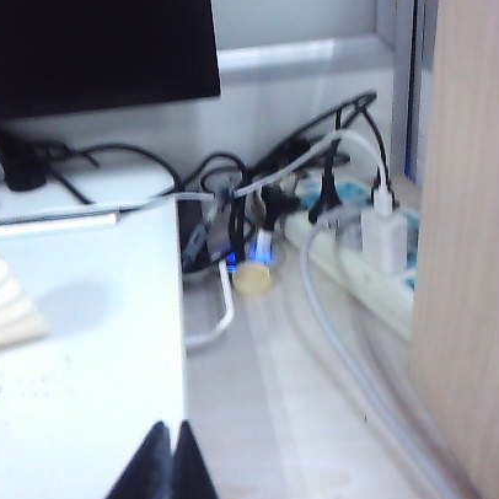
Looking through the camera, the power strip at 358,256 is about 438 mm away.
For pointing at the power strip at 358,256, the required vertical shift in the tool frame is down.
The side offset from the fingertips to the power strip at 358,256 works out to 105 mm right.
